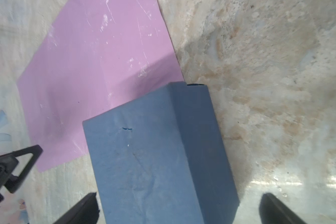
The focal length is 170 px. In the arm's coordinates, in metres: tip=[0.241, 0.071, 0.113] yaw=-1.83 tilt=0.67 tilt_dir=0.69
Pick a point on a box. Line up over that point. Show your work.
Box: pixel (150, 177)
Going straight down, the gripper lands at: (211, 168)
Gap right in the image: about -0.048 m
Gap up in the image: about -0.012 m
Image right, in the arm's axes = (cos(yaw), sin(yaw)) = (cos(-1.83), sin(-1.83)) = (-0.256, -0.967)
Image up, in the arm's axes = (-sin(yaw), cos(yaw)) = (0.967, -0.256)
Move = gap right * image right + gap up * image up = -0.048 * (-0.256, -0.967) + (-0.012) * (0.967, -0.256) = (0.001, 0.049) m
New position = tip + move = (0.241, 0.071) + (0.001, 0.049) = (0.242, 0.120) m
Length of the move = sqrt(0.001^2 + 0.049^2) = 0.049 m
Lined up before the move (within 0.02 m)? 0.049 >= 0.02, so no
